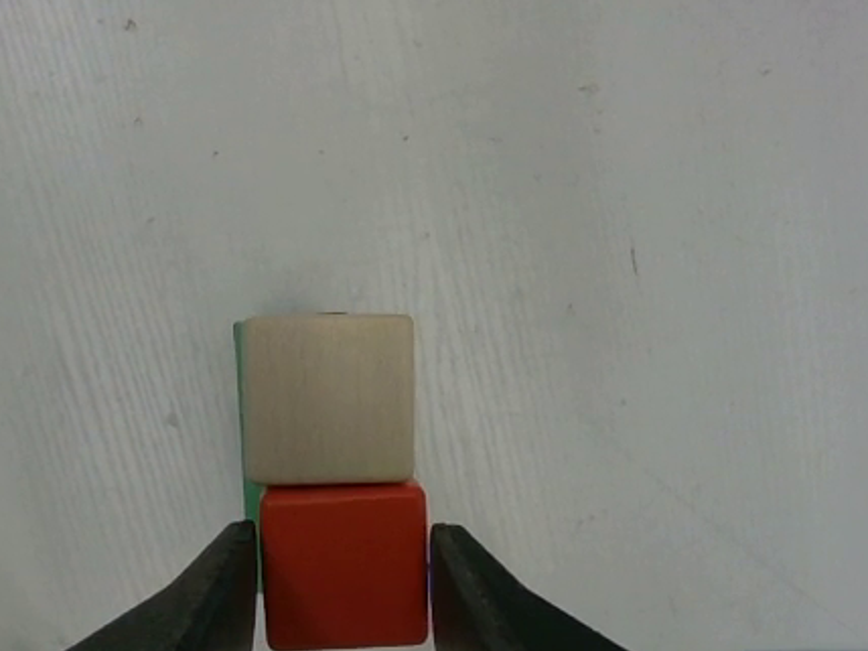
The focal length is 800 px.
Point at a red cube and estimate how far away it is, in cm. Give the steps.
Pixel: (341, 568)
Edges: (261, 570), (425, 563)
Span in the image = √((425 − 261)² + (570 − 563)²) = 164 px
Real span ≈ 2.8 cm
Distance from the camera = focal length × real span / span in the image = 800 × 2.8 / 164 = 13.7 cm
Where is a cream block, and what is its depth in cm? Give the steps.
Pixel: (333, 398)
Edges: (239, 400), (415, 396)
Span in the image = √((415 − 239)² + (400 − 396)²) = 176 px
Real span ≈ 3.1 cm
Distance from the camera = focal length × real span / span in the image = 800 × 3.1 / 176 = 14.1 cm
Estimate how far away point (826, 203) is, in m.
0.29
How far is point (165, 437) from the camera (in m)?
0.28
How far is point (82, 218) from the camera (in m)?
0.27
